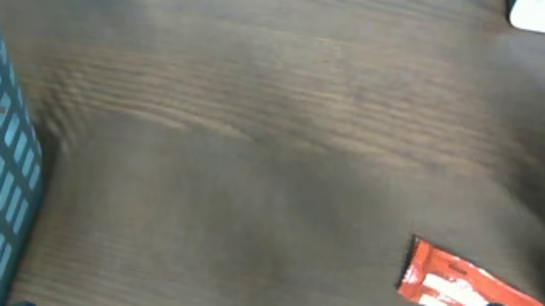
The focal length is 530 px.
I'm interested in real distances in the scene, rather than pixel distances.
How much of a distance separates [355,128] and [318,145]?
0.138 feet

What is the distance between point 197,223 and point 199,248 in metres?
0.023

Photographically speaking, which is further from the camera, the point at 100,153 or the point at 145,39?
the point at 145,39

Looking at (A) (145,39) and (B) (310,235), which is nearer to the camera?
(B) (310,235)

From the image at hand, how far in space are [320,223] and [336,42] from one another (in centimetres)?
20.5

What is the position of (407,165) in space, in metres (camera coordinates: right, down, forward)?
(0.123, 0.011, 0.486)

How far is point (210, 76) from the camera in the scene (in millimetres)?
523

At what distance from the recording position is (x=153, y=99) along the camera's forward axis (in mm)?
505

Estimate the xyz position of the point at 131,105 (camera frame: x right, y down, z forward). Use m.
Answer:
(-0.136, -0.046, 0.500)

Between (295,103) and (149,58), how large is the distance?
157 millimetres

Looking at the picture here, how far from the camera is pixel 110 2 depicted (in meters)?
0.565

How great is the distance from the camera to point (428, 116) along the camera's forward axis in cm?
51.5

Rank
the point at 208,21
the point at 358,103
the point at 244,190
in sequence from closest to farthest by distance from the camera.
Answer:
the point at 244,190, the point at 358,103, the point at 208,21

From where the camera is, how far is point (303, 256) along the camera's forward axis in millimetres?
437

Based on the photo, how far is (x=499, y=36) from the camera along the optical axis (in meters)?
0.572

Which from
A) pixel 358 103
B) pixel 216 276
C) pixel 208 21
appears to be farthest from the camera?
pixel 208 21

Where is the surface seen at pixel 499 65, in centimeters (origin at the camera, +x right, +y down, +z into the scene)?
(23.5, -9.2, 55.2)

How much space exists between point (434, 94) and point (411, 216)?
0.139m

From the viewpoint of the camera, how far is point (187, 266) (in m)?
0.426

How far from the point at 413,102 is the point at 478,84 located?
74 millimetres

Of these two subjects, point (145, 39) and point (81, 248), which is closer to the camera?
point (81, 248)

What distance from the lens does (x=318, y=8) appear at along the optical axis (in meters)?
0.577

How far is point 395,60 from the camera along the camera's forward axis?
54.7cm
